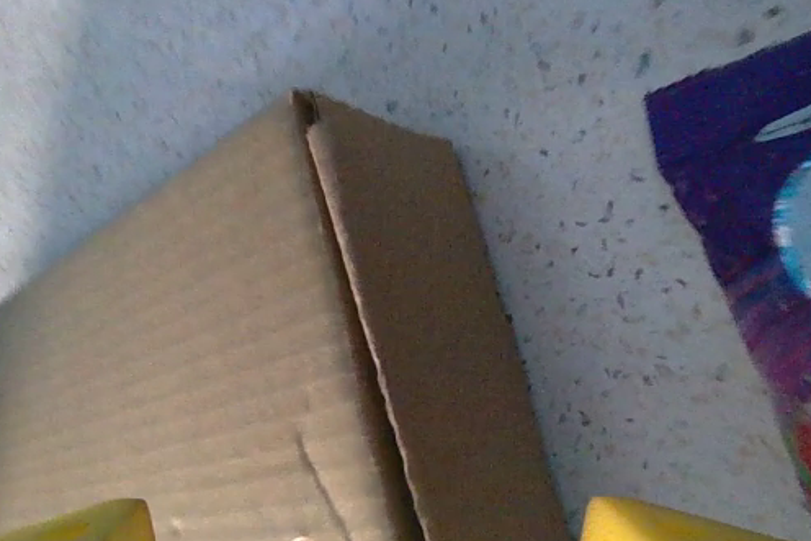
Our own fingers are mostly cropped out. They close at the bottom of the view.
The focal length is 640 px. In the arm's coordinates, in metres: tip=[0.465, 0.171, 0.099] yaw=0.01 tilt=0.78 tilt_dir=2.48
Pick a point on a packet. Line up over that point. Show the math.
Packet: at (797, 304)
Where the gripper would land: (577, 427)
Gap right in the image ≈ 0.048 m
Gap up in the image ≈ 0.033 m
Image right, in the arm's axes = (cos(yaw), sin(yaw)) = (cos(0.01), sin(0.01)) = (1.000, 0.010)
Image up, in the arm's axes = (-sin(yaw), cos(yaw)) = (-0.010, 1.000)
Move = gap right × image right + gap up × image up = 0.048 × (1.000, 0.010) + 0.033 × (-0.010, 1.000) = (0.048, 0.033) m
New position = tip + move = (0.465, 0.171) + (0.048, 0.033) = (0.513, 0.204) m
Length of the move = √(0.048² + 0.033²) = 0.058 m
Already lined up (within 0.02 m)? 0.058 ≥ 0.02, so no
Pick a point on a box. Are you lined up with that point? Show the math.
Box: at (208, 435)
Where the gripper would land: (577, 427)
Gap right in the image ≈ -0.076 m
Gap up in the image ≈ -0.001 m
Image right, in the arm's axes = (cos(yaw), sin(yaw)) = (cos(0.01), sin(0.01)) = (1.000, 0.010)
Image up, in the arm's axes = (-sin(yaw), cos(yaw)) = (-0.010, 1.000)
Move = gap right × image right + gap up × image up = -0.076 × (1.000, 0.010) + (-0.001) × (-0.010, 1.000) = (-0.076, -0.002) m
New position = tip + move = (0.465, 0.171) + (-0.076, -0.002) = (0.389, 0.169) m
Length of the move = √((-0.076)² + (-0.002)²) = 0.076 m
Lined up (within 0.02 m)? 0.076 ≥ 0.02, so no
